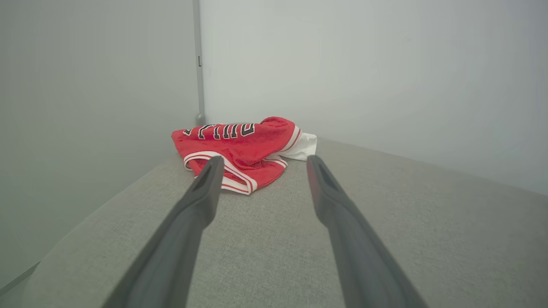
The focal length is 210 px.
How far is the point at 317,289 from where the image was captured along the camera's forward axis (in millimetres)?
206

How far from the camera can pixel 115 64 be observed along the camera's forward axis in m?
0.497

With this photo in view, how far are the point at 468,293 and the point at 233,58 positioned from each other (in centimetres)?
78.3

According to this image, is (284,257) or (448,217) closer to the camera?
(284,257)

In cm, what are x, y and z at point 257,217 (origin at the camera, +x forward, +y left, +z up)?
(27.4, 2.1, -9.0)

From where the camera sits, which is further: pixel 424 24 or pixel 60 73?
pixel 424 24

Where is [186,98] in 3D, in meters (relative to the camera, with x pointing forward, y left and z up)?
(0.757, 0.314, 0.179)

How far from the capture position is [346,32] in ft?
1.910

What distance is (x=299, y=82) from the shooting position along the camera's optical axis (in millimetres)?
685

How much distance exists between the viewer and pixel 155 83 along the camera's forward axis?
2.034ft

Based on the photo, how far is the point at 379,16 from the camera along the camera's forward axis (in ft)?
1.773

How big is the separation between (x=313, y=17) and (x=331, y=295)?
0.656m

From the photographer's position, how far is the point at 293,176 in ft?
1.162

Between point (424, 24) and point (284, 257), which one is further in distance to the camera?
point (424, 24)

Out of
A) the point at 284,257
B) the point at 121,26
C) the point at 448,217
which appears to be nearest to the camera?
the point at 284,257

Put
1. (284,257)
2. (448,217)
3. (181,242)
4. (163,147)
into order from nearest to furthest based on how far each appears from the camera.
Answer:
(181,242) < (284,257) < (448,217) < (163,147)

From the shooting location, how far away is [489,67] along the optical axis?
1.641ft

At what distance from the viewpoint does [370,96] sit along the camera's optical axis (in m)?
0.627

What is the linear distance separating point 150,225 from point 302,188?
0.700 ft

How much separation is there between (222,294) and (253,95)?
657 millimetres

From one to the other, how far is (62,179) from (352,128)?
780 millimetres

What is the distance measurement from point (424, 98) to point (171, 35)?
2.503 ft

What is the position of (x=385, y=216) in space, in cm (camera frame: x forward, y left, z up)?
(28.9, -15.6, -9.5)
